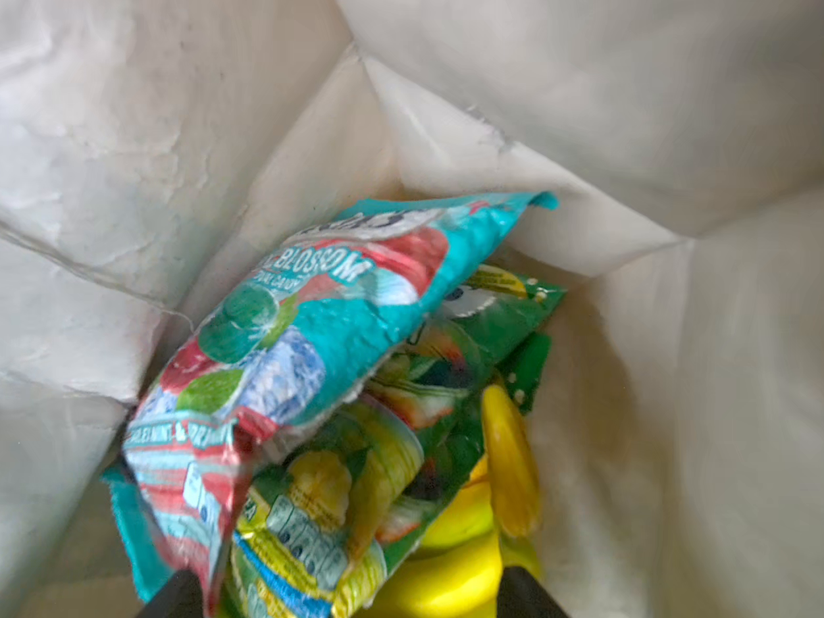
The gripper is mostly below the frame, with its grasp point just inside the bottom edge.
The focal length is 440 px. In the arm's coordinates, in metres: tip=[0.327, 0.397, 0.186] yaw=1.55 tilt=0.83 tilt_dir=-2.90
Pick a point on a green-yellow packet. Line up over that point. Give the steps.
Green-yellow packet: at (340, 503)
Going straight down, the gripper lands at: (396, 558)
Offset right in the picture: about -0.016 m
Offset up in the picture: about 0.017 m
Picture right, in the arm's axes = (cos(yaw), sin(yaw)) = (cos(1.55), sin(1.55)) = (0.021, 1.000)
Picture up, in the arm's axes = (-sin(yaw), cos(yaw)) = (-1.000, 0.021)
Move = offset right * picture right + offset up * picture up = -0.016 * (0.021, 1.000) + 0.017 * (-1.000, 0.021) = (-0.017, -0.016) m
Goal = tip + move = (0.327, 0.397) + (-0.017, -0.016) = (0.310, 0.381) m
Distance to move = sqrt((-0.017)^2 + (-0.016)^2) = 0.023 m
Lined up before moving (within 0.02 m)? 0.023 >= 0.02, so no
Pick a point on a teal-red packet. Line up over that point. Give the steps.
Teal-red packet: at (285, 360)
Going straight down, the gripper lands at: (396, 558)
Offset right in the picture: about -0.019 m
Offset up in the picture: about 0.052 m
Picture right, in the arm's axes = (cos(yaw), sin(yaw)) = (cos(1.55), sin(1.55)) = (0.021, 1.000)
Picture up, in the arm's axes = (-sin(yaw), cos(yaw)) = (-1.000, 0.021)
Move = offset right * picture right + offset up * picture up = -0.019 * (0.021, 1.000) + 0.052 * (-1.000, 0.021) = (-0.052, -0.018) m
Goal = tip + move = (0.327, 0.397) + (-0.052, -0.018) = (0.275, 0.379) m
Distance to move = sqrt((-0.052)^2 + (-0.018)^2) = 0.055 m
Lined up before moving (within 0.02 m)? 0.055 >= 0.02, so no
